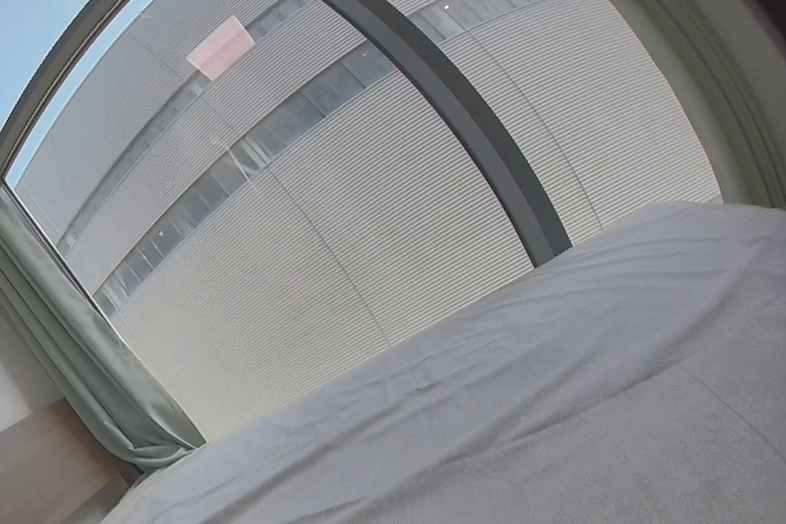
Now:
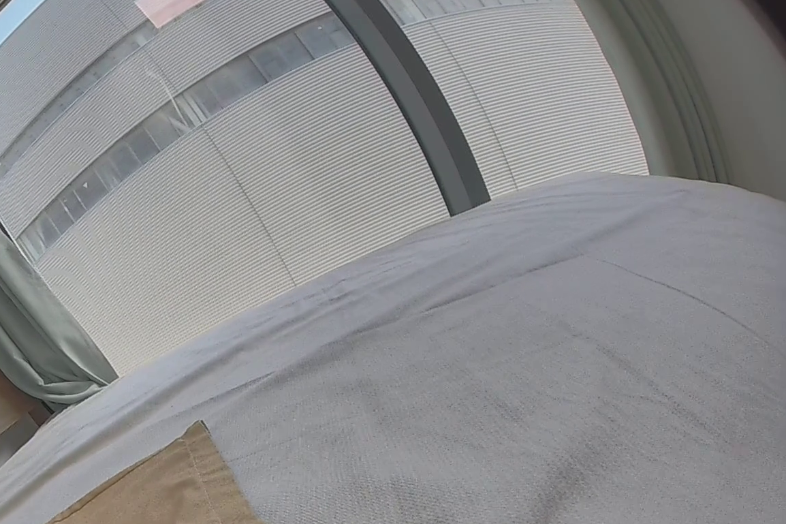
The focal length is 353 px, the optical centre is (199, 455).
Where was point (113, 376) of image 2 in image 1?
[200, 440]
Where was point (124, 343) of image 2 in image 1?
[209, 407]
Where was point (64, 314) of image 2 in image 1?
[151, 382]
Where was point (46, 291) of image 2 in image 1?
[133, 360]
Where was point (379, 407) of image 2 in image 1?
out of view
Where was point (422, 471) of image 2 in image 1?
out of view
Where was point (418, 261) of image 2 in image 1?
[506, 344]
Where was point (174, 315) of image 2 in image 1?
[258, 381]
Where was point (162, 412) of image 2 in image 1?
[253, 517]
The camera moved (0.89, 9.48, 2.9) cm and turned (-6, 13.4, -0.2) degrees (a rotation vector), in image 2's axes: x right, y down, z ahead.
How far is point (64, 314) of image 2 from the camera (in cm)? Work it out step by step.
Same point in image 1: (151, 382)
Lens distortion: too large to triangulate
Depth by eye: about 117.5 cm
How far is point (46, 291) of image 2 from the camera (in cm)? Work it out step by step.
Same point in image 1: (133, 360)
Lens distortion: too large to triangulate
Depth by eye: about 113.6 cm
